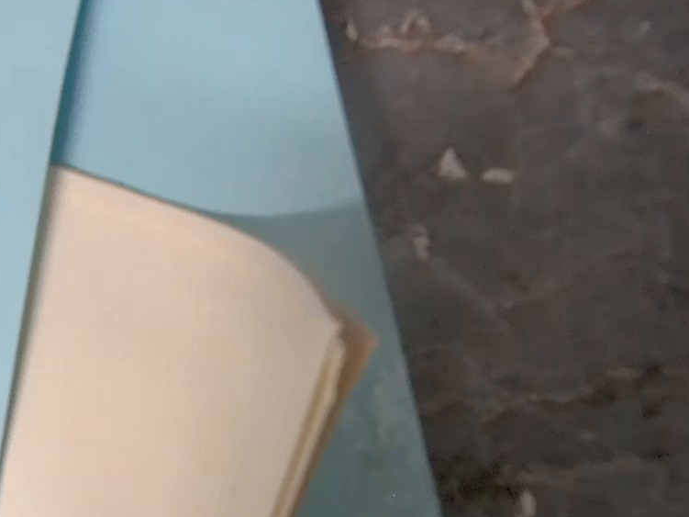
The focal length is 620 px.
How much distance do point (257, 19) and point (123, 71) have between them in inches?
0.82

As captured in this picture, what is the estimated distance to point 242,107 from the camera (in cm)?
8.9

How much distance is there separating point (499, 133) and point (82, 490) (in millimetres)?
77

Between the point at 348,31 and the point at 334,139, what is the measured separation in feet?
0.045

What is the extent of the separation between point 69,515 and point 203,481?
0.025 metres

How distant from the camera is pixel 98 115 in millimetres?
90

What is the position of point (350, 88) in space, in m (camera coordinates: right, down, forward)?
(0.000, -0.021, 0.090)

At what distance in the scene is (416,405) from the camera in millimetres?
89

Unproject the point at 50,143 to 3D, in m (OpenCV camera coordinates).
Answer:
(-0.046, -0.017, 0.090)

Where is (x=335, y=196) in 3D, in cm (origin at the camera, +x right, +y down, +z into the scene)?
(-0.2, -0.8, 8.9)

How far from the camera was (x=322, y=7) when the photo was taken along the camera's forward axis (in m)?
0.091

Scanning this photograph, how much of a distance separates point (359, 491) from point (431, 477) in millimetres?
10

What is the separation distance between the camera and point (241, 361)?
86 mm

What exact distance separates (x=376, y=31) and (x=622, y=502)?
0.066m

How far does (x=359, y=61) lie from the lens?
0.090 m

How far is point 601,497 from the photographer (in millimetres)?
88

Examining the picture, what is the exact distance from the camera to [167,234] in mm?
89

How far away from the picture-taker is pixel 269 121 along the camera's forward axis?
8.9 cm
